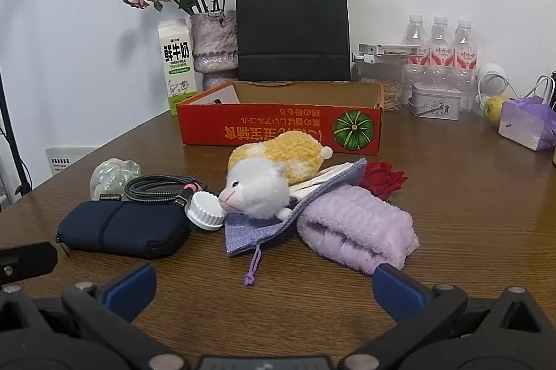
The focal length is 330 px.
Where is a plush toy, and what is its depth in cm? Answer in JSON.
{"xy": [298, 150], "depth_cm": 33.7}
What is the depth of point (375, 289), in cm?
12.7
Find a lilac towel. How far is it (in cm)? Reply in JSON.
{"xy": [355, 229], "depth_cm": 24.3}
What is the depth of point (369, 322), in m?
0.20
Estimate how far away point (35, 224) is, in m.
0.35
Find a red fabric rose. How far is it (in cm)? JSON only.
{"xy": [380, 178], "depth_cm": 32.8}
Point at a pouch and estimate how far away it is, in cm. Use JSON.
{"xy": [111, 227], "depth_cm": 28.3}
